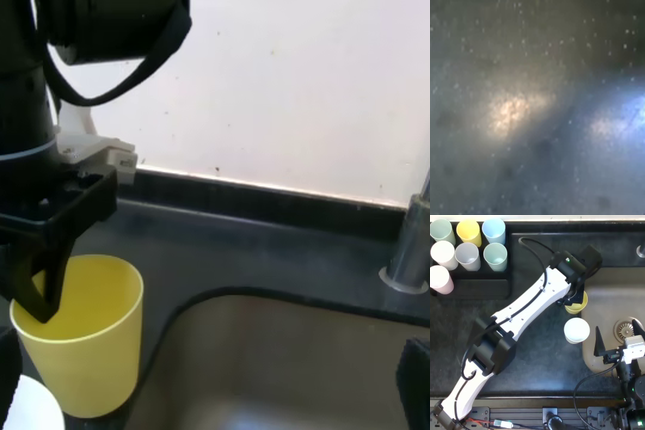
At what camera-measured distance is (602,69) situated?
0.136 meters

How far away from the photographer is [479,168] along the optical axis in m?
0.159

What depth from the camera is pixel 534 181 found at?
157mm

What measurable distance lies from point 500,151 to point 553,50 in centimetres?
3.9

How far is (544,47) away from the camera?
13.7 cm

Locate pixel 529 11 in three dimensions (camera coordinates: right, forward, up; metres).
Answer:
(-0.002, 0.135, 0.027)

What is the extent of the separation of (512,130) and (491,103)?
0.034ft

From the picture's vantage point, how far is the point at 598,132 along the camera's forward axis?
145 mm

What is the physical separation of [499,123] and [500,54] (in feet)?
0.075

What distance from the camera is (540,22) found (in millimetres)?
135

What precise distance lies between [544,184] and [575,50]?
0.047 meters

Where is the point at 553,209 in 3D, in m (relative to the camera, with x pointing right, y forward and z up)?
(0.006, 0.160, -0.034)

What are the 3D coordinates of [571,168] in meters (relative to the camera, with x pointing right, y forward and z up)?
(0.012, 0.152, -0.020)

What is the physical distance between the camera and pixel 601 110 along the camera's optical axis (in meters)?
0.141

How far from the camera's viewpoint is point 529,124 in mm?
149

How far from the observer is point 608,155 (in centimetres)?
14.7

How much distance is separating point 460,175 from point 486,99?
0.097 ft
